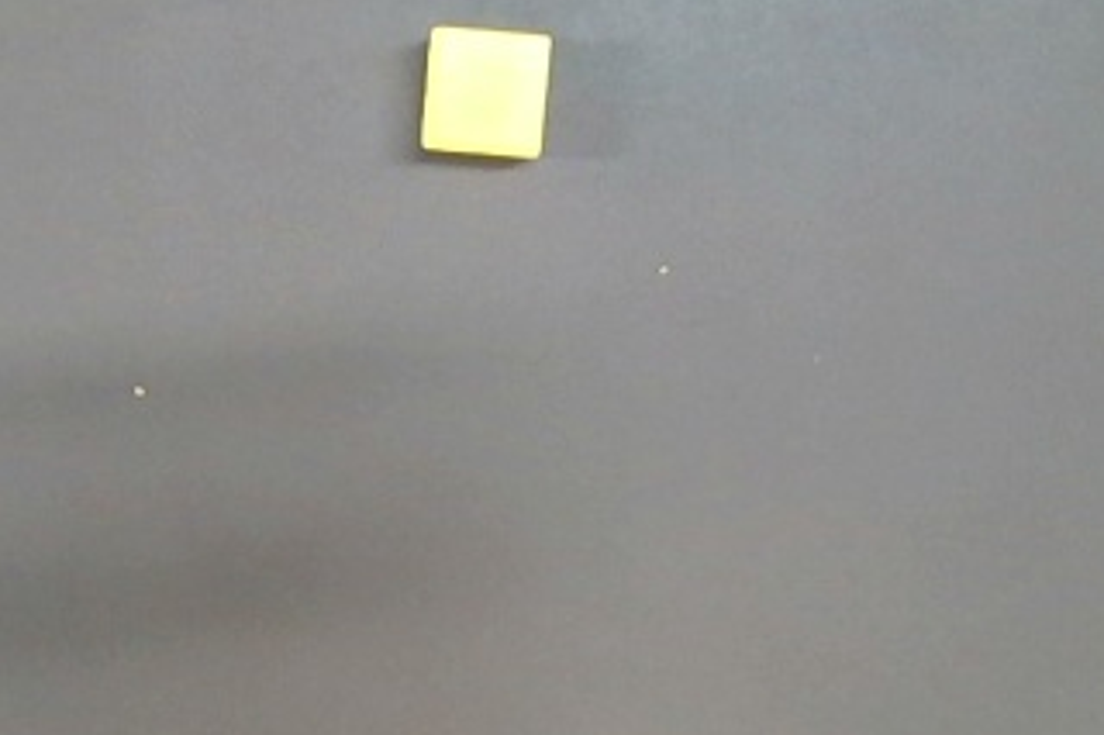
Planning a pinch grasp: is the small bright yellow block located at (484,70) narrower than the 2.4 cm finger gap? no
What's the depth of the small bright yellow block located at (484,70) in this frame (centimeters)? The small bright yellow block located at (484,70) sits about 54.0 cm away.
